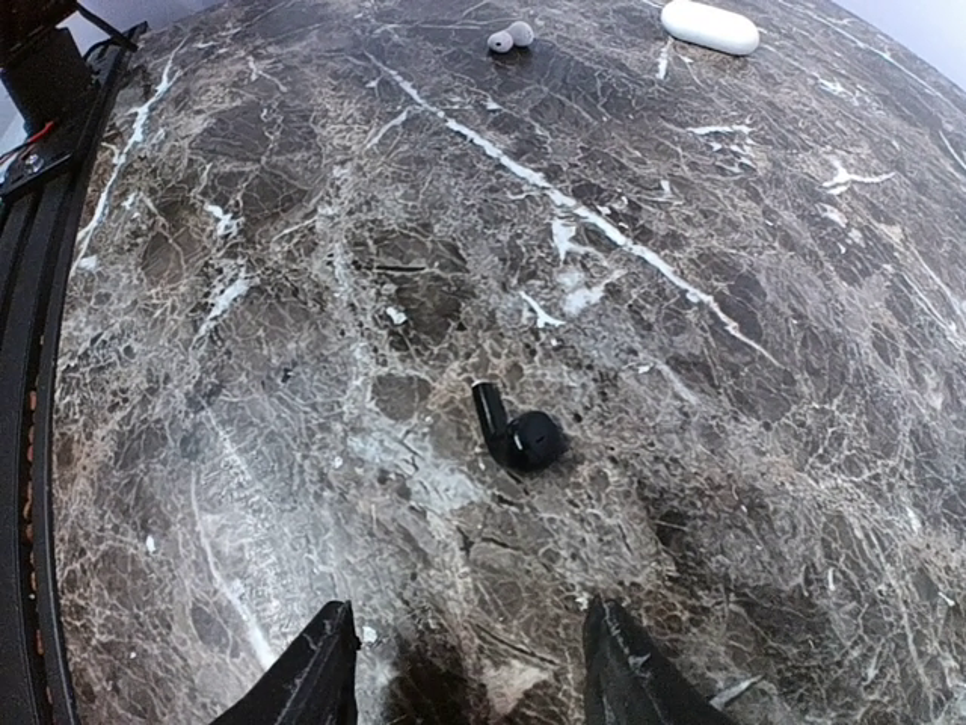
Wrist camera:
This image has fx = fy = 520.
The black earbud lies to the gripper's right.
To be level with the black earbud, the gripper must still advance 44 millimeters.
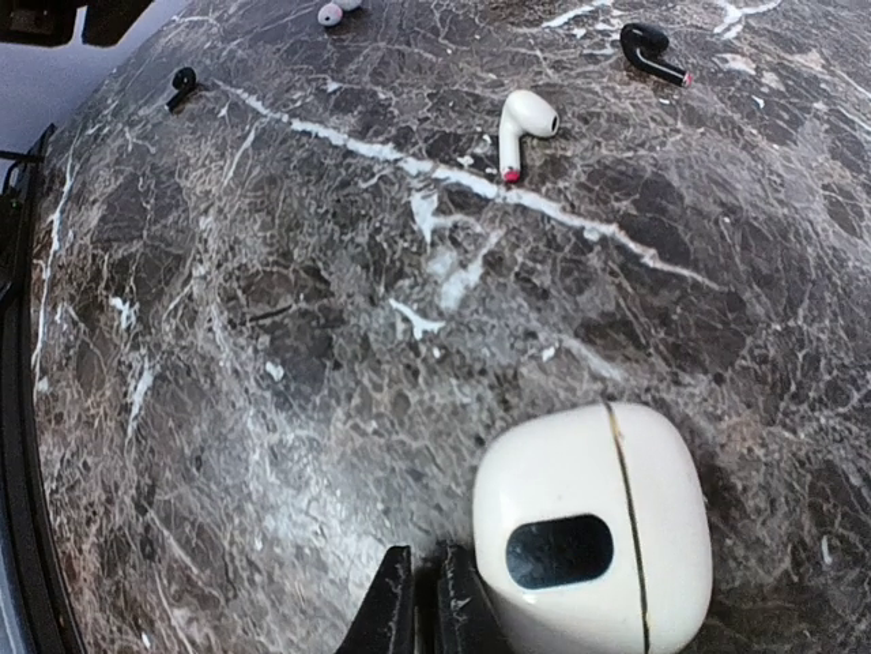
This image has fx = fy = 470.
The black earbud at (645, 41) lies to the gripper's right.
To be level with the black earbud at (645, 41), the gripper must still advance 99 millimeters.
